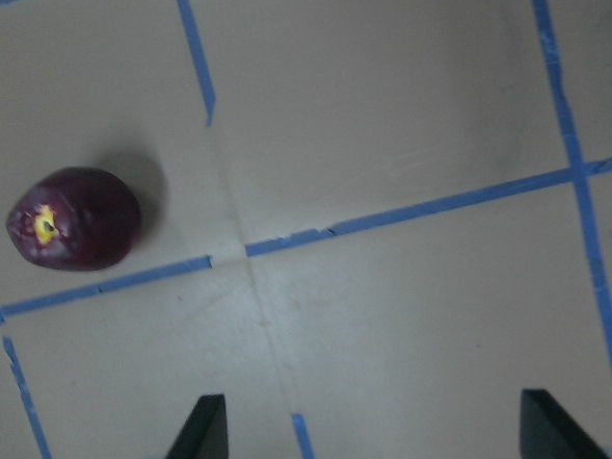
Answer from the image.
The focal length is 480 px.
Aligning the fingers with the red apple at column 77, row 220, as seen in the wrist camera, takes a vertical move of 4.5 centimetres up.
Compared with the jaws, the red apple at column 77, row 220 is off to the left.
Along the gripper's pointing direction, the red apple at column 77, row 220 lies ahead of the fingertips by 16.4 centimetres.
